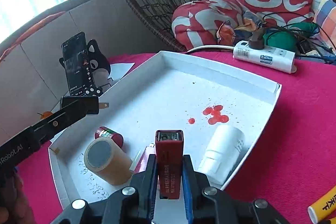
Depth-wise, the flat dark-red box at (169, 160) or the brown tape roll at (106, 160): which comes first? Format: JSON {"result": "flat dark-red box"}
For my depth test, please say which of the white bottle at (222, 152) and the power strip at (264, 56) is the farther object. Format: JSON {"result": "power strip"}
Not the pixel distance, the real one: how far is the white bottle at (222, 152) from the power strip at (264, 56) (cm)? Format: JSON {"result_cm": 21.5}
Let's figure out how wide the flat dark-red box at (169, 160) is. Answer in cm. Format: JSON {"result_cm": 1.7}
